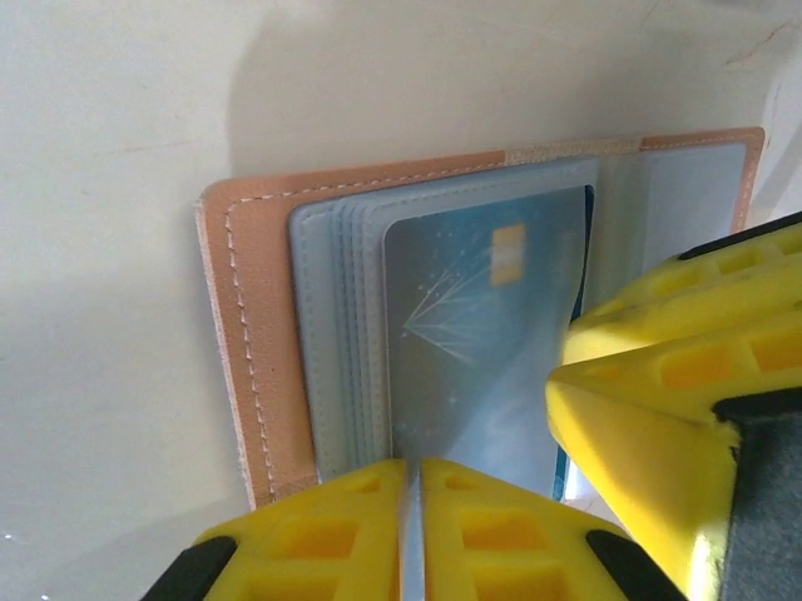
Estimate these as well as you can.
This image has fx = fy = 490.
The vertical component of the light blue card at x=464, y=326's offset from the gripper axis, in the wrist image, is 1.1in up.
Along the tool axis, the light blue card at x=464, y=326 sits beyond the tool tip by 0.4in.
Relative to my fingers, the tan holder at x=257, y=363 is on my left.
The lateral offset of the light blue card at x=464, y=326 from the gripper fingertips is 0.4in to the right.
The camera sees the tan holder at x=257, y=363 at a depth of 3.1in.
